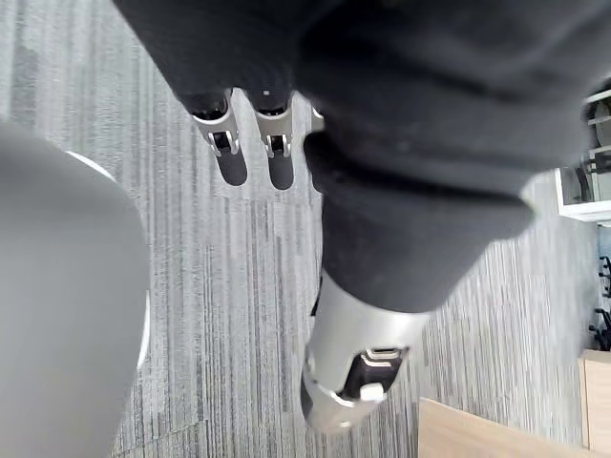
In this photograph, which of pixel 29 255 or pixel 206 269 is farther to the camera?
pixel 206 269

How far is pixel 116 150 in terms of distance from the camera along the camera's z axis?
0.529 metres

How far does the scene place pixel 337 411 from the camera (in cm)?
9.2

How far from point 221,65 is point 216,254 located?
0.616 metres

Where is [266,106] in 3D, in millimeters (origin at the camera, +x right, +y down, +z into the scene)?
(-18, -50, 111)

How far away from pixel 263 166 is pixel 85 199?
62.9 cm

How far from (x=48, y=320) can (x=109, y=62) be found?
0.624m

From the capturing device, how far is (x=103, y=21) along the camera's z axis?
53.0 centimetres

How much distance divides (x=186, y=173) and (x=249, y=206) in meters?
0.156

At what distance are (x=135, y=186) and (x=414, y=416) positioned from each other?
1.116 meters

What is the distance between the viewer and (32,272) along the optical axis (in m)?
0.099

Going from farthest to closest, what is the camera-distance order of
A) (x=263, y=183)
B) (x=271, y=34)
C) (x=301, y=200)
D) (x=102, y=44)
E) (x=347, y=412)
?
(x=301, y=200), (x=263, y=183), (x=102, y=44), (x=347, y=412), (x=271, y=34)

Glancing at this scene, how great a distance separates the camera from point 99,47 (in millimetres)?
523

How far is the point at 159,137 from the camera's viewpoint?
0.578m

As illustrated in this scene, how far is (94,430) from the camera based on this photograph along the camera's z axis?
115 mm

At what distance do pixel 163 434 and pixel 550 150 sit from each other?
2.311 ft

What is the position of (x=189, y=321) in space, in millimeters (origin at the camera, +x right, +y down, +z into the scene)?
(-253, 169, 589)

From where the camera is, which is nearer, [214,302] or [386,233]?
[386,233]

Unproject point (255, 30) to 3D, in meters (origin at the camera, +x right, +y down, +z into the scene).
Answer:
(-0.009, -0.032, 0.045)

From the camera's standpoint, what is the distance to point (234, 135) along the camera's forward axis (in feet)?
0.435

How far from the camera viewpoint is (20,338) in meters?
0.095

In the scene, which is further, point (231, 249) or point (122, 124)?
point (231, 249)

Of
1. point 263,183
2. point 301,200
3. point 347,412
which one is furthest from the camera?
point 301,200
